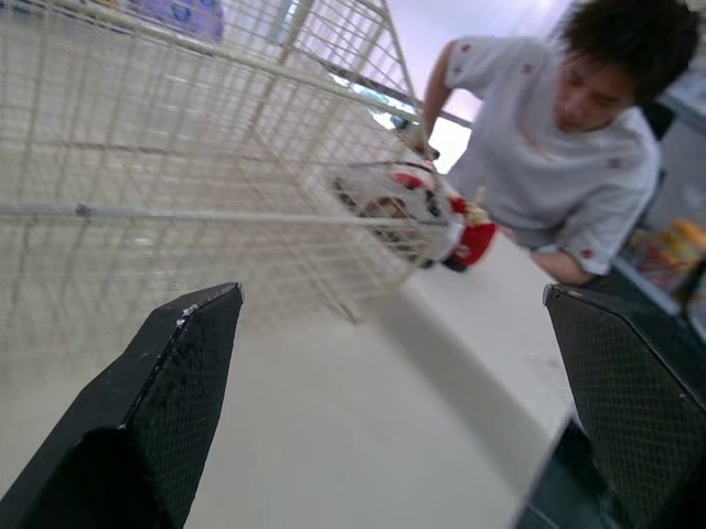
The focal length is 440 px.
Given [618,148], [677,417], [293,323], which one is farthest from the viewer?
[618,148]

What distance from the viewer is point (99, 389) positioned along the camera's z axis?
60 mm

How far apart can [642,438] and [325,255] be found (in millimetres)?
337

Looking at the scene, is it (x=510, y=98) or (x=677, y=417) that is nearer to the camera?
(x=677, y=417)

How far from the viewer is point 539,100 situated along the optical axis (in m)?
0.869

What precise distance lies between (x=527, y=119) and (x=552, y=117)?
1.83 inches

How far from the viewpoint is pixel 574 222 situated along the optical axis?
0.889 metres

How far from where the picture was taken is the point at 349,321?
35.1cm

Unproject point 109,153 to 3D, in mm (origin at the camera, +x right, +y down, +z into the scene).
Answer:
(-186, -82, 329)

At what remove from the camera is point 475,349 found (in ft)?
1.405

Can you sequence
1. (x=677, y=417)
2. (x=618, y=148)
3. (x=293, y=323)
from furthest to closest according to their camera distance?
(x=618, y=148)
(x=293, y=323)
(x=677, y=417)

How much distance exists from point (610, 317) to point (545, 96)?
91.8cm

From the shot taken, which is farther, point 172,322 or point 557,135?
point 557,135

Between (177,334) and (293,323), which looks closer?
(177,334)

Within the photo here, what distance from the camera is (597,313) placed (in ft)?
0.266

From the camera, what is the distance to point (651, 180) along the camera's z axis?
0.827m

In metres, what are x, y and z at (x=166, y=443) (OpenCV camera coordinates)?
(-0.028, 0.027, 0.063)

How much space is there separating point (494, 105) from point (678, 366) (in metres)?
0.961

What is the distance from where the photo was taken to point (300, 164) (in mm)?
490

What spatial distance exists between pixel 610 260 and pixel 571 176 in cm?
18.5

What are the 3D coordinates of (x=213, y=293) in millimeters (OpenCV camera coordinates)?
(-28, 6, 87)

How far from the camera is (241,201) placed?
1.252 ft

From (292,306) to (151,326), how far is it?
257mm
